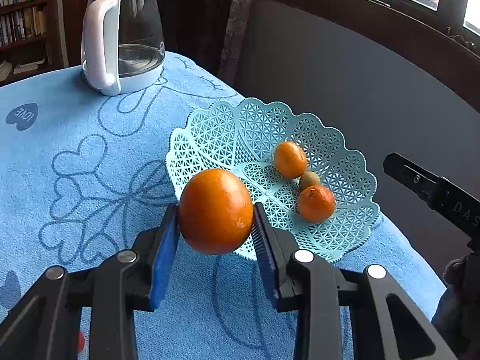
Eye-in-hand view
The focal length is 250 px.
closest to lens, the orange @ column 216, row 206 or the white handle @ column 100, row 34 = orange
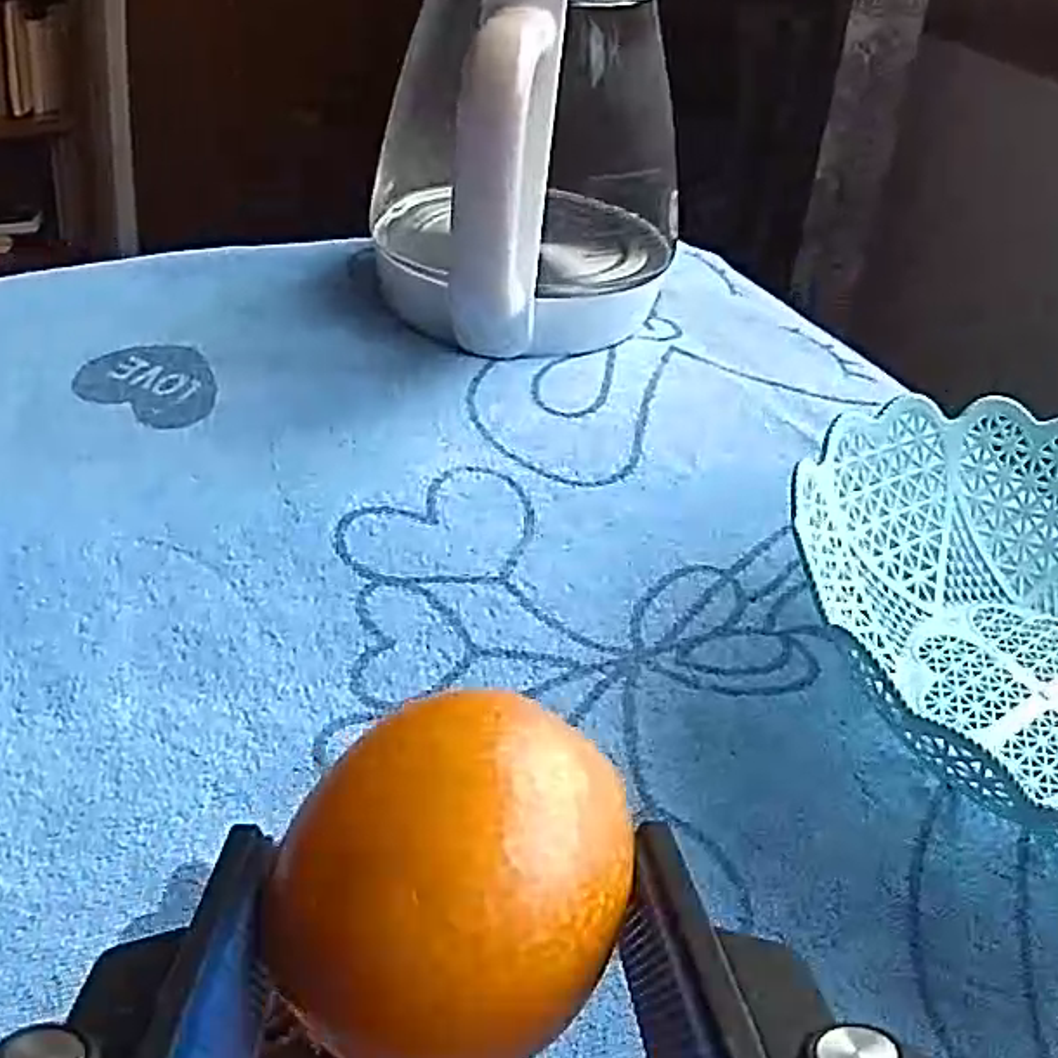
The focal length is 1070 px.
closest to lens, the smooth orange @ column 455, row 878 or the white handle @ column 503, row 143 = smooth orange
